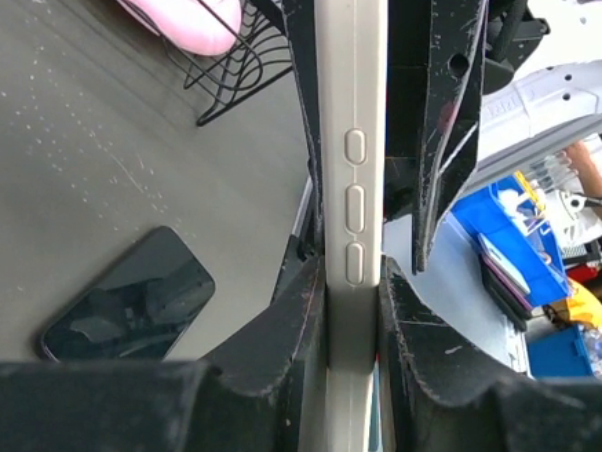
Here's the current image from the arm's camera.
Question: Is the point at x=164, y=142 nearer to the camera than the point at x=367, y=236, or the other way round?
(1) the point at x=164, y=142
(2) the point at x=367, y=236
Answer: (2)

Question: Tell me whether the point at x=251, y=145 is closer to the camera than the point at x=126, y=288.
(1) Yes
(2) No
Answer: (2)

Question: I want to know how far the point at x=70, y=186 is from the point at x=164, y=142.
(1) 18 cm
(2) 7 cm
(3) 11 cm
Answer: (3)

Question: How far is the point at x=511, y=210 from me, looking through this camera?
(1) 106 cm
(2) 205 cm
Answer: (1)

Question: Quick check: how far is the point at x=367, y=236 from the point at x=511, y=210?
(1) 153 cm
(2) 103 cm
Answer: (2)

